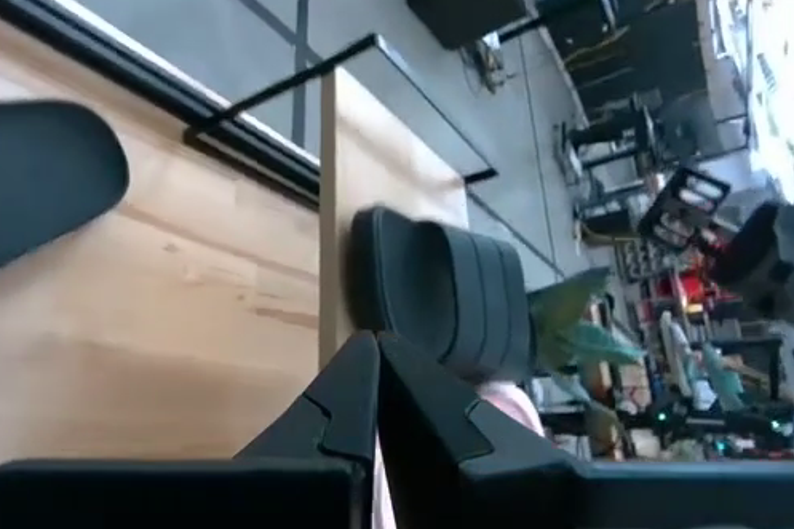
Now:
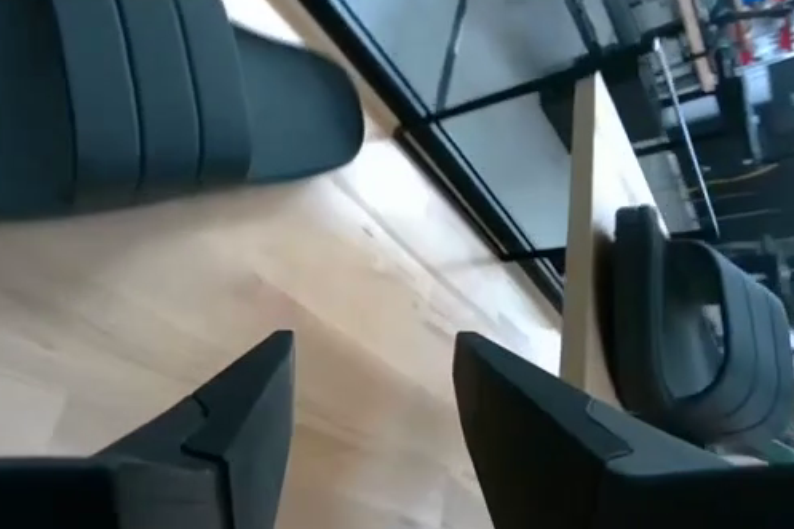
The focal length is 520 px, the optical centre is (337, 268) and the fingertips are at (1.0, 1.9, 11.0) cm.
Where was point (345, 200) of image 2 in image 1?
[138, 226]
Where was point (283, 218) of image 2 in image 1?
[71, 266]
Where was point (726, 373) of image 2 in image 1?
[459, 330]
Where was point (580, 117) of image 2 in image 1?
[326, 115]
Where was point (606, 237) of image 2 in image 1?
[348, 233]
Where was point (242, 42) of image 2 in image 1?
out of view
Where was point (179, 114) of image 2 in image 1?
out of view
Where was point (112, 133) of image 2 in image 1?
out of view
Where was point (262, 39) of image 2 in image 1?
out of view
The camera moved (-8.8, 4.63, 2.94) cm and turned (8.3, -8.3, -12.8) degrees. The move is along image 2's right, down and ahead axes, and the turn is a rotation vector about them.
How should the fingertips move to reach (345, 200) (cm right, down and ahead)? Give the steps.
In image 1: (138, 226)
Lens distortion: small
With the camera's turn undone = (138, 226) rotated by (-8.3, 8.3, 12.8) degrees = (226, 268)
Parallax in x = 226 - 345 = -119 px
Pixels from centre = 226 - 337 = -111 px
Depth = (focal length * move right - pixels from centre * move ahead) / parallax = (520 * (-8.8) - (-111) * 2.94) / (-119) = (-4576 - (-326.34)) / (-119) = -4249.66 / (-119) = 35.7 cm
Right of the camera = (x - centre x) * depth / focal length = (345 - 337) * 35.7 / 520 = 0.5 cm
Down from the camera = (y - centre y) * depth / focal length = (200 - 268) * 35.7 / 520 = -4.7 cm
From the fingertips = (right, down, depth) - fingertips = (0.5, -4.7, 35.7) - (1.0, 1.9, 11.0) = (-0.5, -6.6, 24.7) cm
Between the fingers? no
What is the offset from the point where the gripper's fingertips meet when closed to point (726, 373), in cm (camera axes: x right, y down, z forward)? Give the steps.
In image 1: (459, 330)
Lens distortion: small
With the camera's turn undone = (459, 330) rotated by (-8.3, 8.3, 12.8) degrees = (520, 449)
Parallax in x = 520 - 726 = -206 px
Pixels from centre = 520 - 337 = 183 px
Depth = (focal length * move right - pixels from centre * move ahead) / parallax = (520 * (-8.8) - 183 * 2.94) / (-206) = (-4576 - 538.02) / (-206) = -5114.02 / (-206) = 24.8 cm
Right of the camera ≈ 18.8 cm
Down from the camera ≈ 5.1 cm
From the fingertips = (right, down, depth) - fingertips = (18.8, 5.1, 24.8) - (1.0, 1.9, 11.0) = (17.8, 3.2, 13.8) cm
Between the fingers? no
